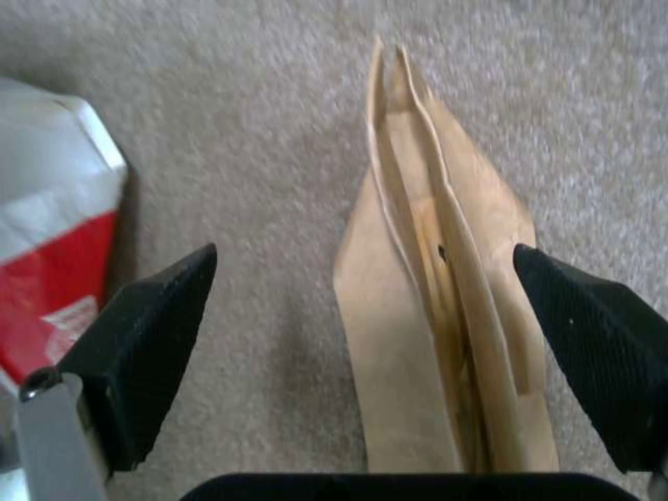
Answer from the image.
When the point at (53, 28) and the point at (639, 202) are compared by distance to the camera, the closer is the point at (639, 202).
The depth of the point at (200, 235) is 19.2 centimeters.
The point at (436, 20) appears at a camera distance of 18.8 centimeters.
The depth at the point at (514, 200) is 16.7 centimeters.
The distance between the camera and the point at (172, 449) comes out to 18.8 centimeters.
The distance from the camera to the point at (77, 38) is 20.4 centimeters.
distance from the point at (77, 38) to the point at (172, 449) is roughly 19.1 centimeters
